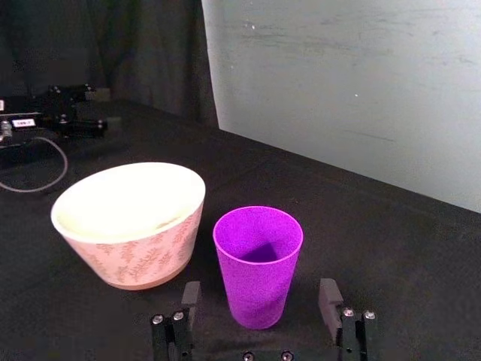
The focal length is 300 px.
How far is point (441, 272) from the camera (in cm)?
29.4
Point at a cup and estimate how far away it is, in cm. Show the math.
Pixel: (258, 238)
Opposite edges: (234, 319), (266, 207)
Span in pixels = sqrt((266 - 234)^2 + (319 - 207)^2) = 116 px
Actual span: about 9.6 cm
Depth = focal length * actual span / span in pixels = 300 * 9.6 / 116 = 24.8 cm
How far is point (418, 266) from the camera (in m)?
0.30
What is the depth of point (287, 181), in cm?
43.7
